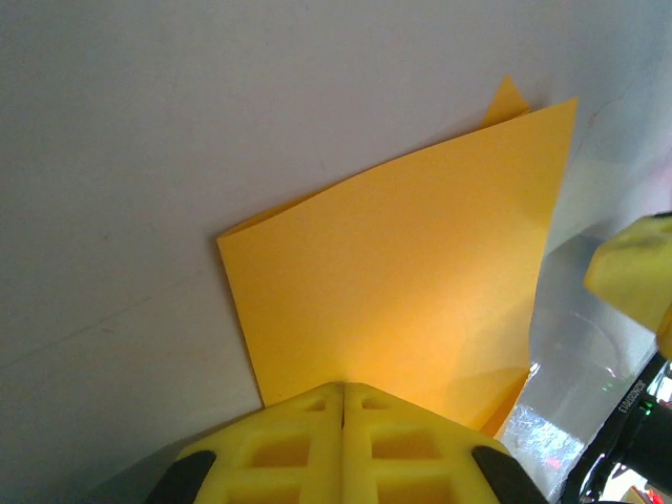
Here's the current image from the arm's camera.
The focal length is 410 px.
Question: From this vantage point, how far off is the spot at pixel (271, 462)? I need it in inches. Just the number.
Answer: 2.8

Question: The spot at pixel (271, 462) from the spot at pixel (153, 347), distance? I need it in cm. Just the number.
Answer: 3.0

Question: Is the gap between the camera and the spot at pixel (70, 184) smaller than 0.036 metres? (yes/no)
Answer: no

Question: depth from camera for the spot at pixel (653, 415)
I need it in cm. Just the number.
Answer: 34.3

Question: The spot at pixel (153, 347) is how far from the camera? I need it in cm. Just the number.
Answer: 6.1

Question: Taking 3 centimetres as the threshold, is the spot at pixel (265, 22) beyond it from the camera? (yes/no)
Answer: yes

